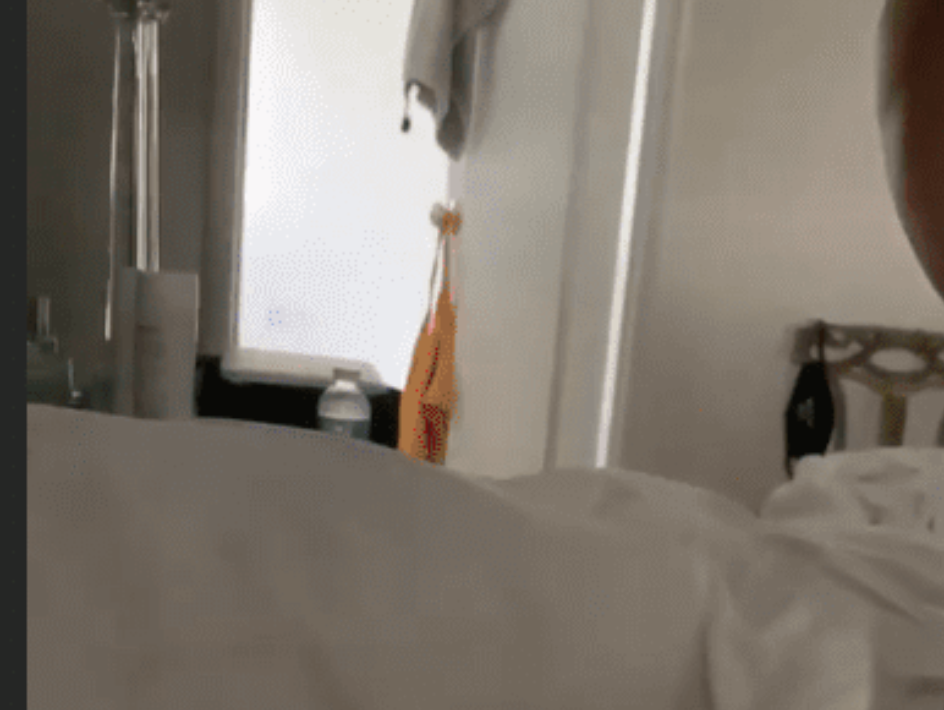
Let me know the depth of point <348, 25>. I'd estimate 1.88 metres.
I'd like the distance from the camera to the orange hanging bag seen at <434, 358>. The depth is 2.00 metres.
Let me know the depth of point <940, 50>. Depth: 1.60 metres.
